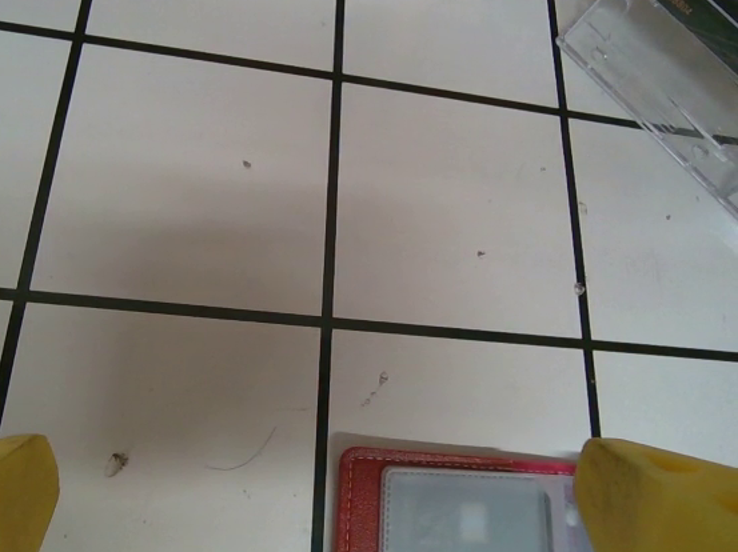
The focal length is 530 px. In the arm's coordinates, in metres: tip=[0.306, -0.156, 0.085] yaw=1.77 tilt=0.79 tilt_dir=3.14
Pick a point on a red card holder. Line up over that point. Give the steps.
Red card holder: pixel (362, 464)
Going straight down, the gripper lands at: (265, 453)
Error right in the picture ~ 0.031 m
Error up in the picture ~ -0.003 m
Picture right, in the arm's axes = (cos(yaw), sin(yaw)) = (cos(1.77), sin(1.77)) = (-0.198, 0.980)
Picture up, in the arm's axes = (-sin(yaw), cos(yaw)) = (-0.980, -0.198)
Move = error right * picture right + error up * picture up = 0.031 * (-0.198, 0.980) + (-0.003) * (-0.980, -0.198) = (-0.003, 0.031) m
New position = tip + move = (0.306, -0.156) + (-0.003, 0.031) = (0.303, -0.125) m
Length of the move = sqrt((-0.003)**2 + 0.031**2) = 0.031 m
Lined up to begin with (within 0.02 m)? 0.031 >= 0.02, so no
